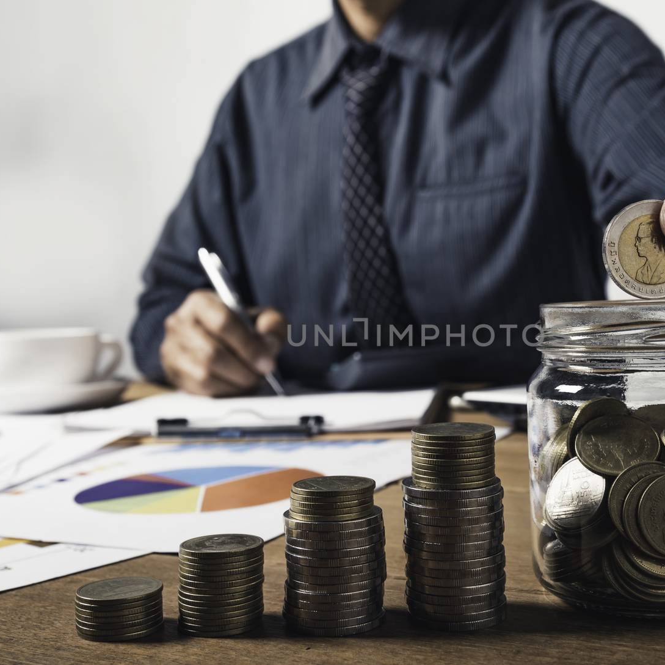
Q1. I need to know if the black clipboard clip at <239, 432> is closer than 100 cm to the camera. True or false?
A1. true

